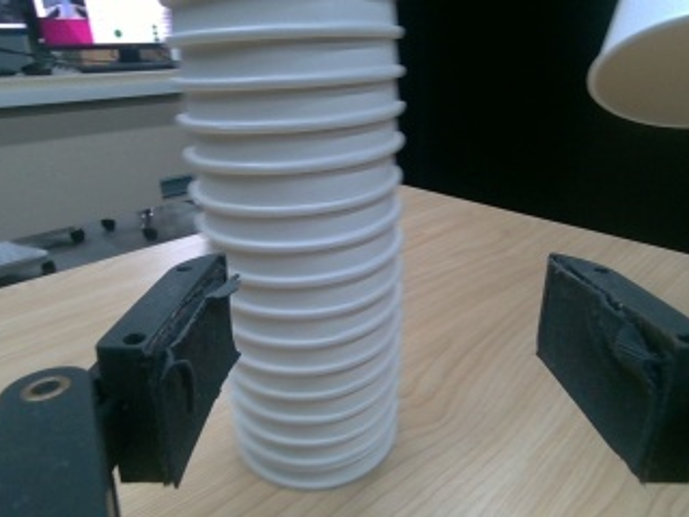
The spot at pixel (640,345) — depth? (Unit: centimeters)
Estimated at 7.4 centimeters.
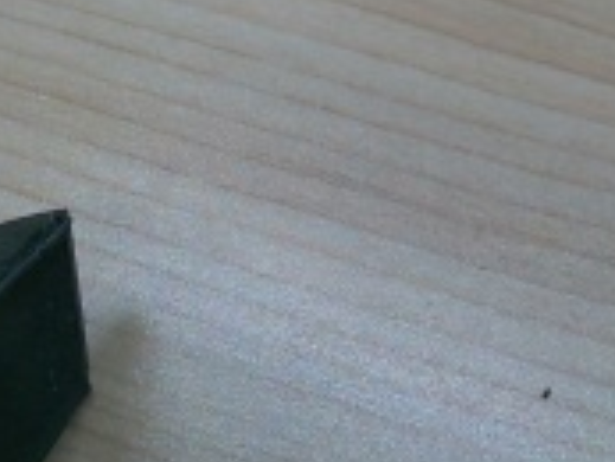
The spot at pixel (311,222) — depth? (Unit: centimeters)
Estimated at 10.8 centimeters.
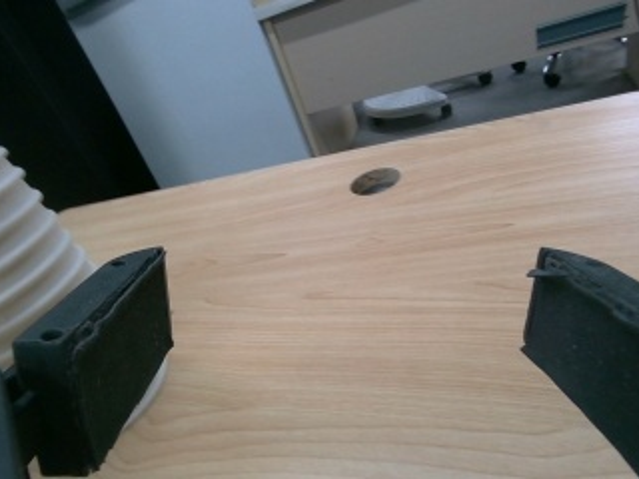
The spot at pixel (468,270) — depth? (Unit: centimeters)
Estimated at 28.0 centimeters.
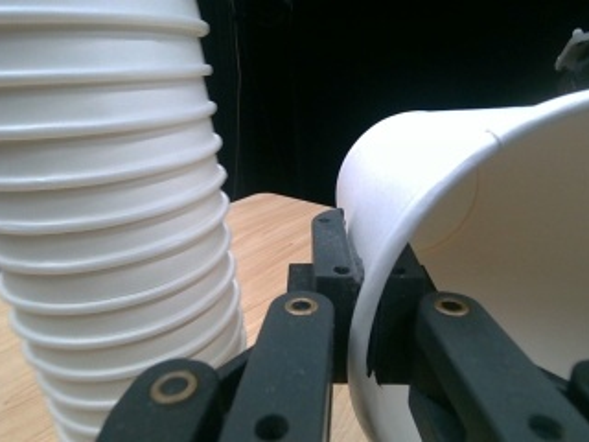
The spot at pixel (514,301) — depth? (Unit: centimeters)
Estimated at 15.8 centimeters.
